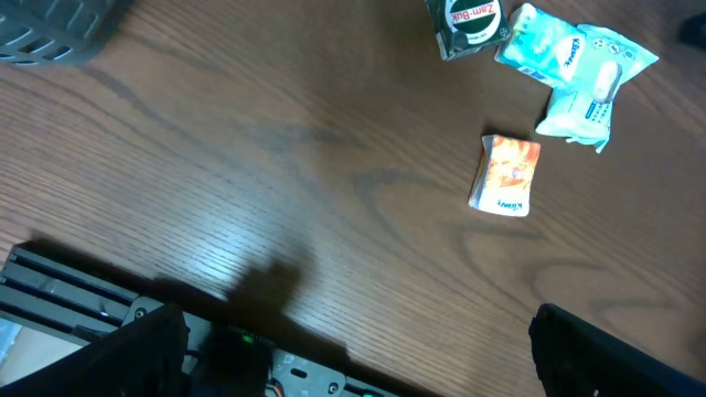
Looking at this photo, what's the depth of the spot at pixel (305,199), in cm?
34.0 centimeters

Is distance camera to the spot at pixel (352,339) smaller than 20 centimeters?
Nope

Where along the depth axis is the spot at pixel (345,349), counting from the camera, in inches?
14.1 inches

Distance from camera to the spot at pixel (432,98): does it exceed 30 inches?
Nope

